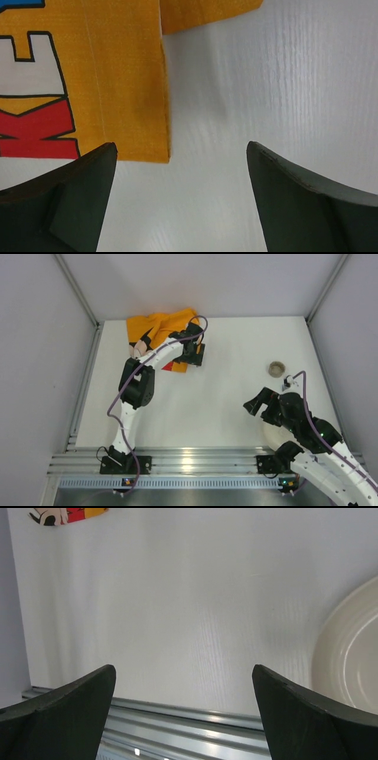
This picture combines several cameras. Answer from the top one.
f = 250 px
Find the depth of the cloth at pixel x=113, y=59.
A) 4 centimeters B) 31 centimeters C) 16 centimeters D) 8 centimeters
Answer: C) 16 centimeters
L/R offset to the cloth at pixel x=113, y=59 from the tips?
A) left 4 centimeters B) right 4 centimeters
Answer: A) left 4 centimeters
